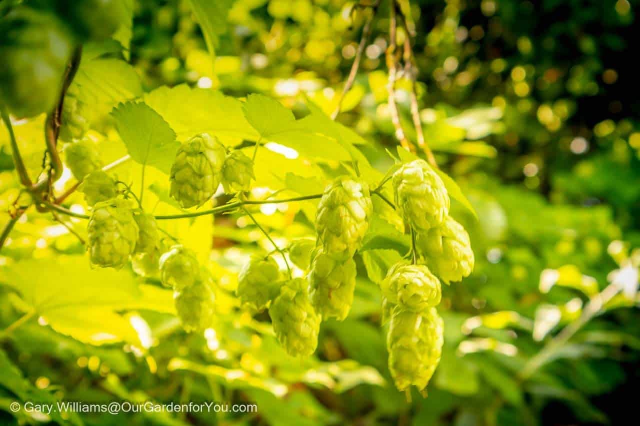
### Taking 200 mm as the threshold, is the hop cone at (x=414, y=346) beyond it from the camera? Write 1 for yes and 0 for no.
1

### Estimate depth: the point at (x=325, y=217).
37.5 cm

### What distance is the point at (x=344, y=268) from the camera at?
40.3 cm

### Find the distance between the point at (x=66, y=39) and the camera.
26.8 cm

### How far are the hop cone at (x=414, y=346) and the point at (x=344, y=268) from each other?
4.9 cm

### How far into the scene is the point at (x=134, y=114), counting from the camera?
41.7 cm

